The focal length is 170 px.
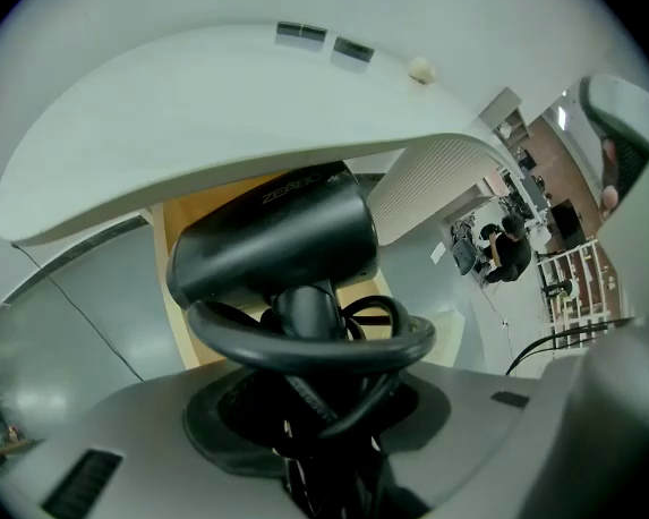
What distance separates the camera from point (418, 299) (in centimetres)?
95.6

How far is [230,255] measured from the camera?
0.087m

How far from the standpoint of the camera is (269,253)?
0.086m

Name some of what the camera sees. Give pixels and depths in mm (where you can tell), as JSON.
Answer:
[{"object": "black plastic hair dryer", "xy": [273, 243], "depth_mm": 85}, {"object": "white rounded table", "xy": [215, 112]}]

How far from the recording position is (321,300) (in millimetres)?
94

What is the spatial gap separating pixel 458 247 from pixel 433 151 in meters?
1.538

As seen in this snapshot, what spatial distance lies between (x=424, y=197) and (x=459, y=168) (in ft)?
0.589

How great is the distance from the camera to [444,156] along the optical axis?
1.469 ft

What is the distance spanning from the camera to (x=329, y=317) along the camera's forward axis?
94mm

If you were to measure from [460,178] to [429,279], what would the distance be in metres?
0.727

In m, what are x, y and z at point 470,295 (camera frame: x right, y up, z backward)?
(1.202, -0.282, -1.154)

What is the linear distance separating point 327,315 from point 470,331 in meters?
1.565

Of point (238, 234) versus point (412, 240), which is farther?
point (412, 240)

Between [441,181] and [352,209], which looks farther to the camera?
[441,181]

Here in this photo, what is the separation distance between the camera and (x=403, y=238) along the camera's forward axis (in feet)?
3.495

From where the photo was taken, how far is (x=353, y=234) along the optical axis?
3.37 inches

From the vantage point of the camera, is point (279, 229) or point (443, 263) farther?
point (443, 263)

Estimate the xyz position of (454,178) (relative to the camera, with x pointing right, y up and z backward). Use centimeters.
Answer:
(45.2, 28.3, -48.7)
